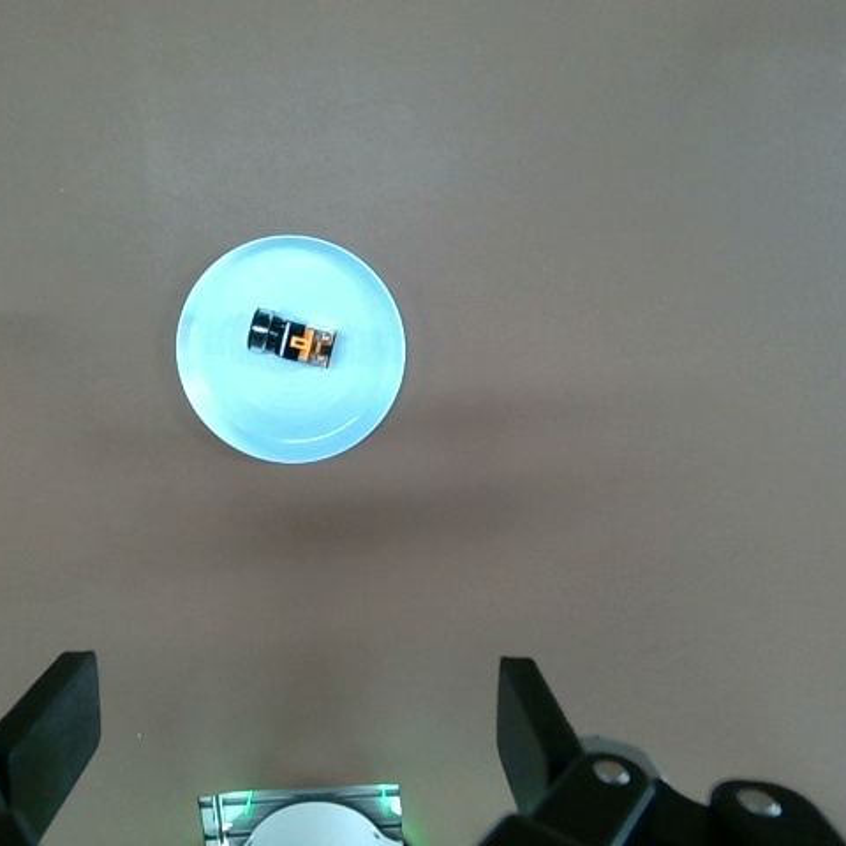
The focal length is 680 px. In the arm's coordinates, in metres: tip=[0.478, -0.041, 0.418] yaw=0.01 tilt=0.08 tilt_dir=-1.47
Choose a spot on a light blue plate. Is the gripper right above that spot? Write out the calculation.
Light blue plate: at (288, 413)
Where the gripper would land: (328, 398)
Gap right in the image ≈ -0.034 m
Gap up in the image ≈ -0.013 m
Image right, in the arm's axes = (cos(yaw), sin(yaw)) = (cos(0.01), sin(0.01)) = (1.000, 0.010)
Image up, in the arm's axes = (-sin(yaw), cos(yaw)) = (-0.010, 1.000)
Move = gap right × image right + gap up × image up = -0.034 × (1.000, 0.010) + (-0.013) × (-0.010, 1.000) = (-0.034, -0.013) m
Target = tip + move = (0.478, -0.041) + (-0.034, -0.013) = (0.444, -0.054) m
Length of the move = √((-0.034)² + (-0.013)²) = 0.036 m
Lined up (within 0.02 m)? 0.036 ≥ 0.02, so no
